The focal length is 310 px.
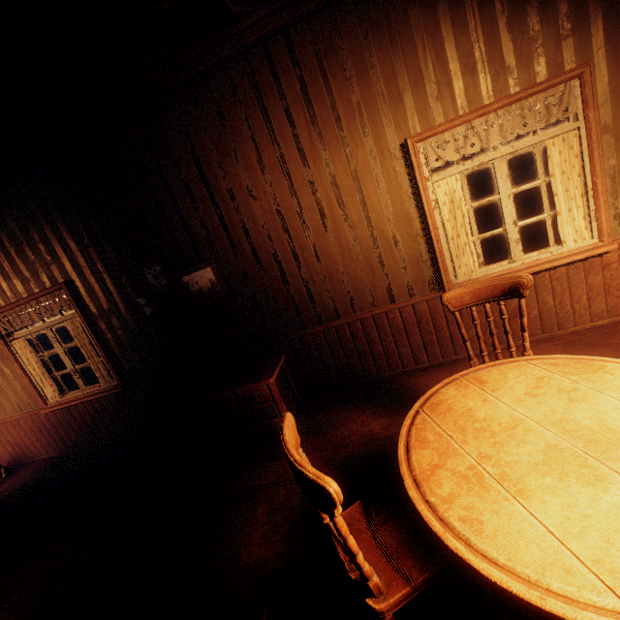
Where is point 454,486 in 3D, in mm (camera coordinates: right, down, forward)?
(615, 751, 1316)

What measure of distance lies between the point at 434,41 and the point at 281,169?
177cm

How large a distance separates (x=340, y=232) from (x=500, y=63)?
2.02 meters

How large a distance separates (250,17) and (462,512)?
4.00 m

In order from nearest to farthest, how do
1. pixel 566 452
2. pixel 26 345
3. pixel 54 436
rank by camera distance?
1. pixel 566 452
2. pixel 26 345
3. pixel 54 436

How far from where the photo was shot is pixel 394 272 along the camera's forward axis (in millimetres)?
3465

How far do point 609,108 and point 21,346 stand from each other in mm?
7438

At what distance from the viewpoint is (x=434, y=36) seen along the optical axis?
9.09ft

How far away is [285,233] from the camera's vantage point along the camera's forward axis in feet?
11.5

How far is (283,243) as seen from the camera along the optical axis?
139 inches

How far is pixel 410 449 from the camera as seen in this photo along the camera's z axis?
1585 millimetres

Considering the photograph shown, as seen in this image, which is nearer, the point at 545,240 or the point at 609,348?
the point at 609,348

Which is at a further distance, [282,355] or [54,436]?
[54,436]

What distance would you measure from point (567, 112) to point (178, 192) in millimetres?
3874

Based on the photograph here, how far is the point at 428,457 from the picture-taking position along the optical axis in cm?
150

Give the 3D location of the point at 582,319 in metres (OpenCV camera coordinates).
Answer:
(2.90, 0.10, 3.30)

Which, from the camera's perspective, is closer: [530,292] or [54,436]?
[530,292]

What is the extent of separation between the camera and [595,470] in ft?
3.87

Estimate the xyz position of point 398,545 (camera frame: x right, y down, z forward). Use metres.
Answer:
(0.41, 1.10, 1.45)

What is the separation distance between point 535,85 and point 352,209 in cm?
186

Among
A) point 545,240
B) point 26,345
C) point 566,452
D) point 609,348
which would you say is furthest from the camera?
point 545,240

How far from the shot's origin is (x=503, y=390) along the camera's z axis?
5.72ft

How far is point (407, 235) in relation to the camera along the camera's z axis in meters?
3.33
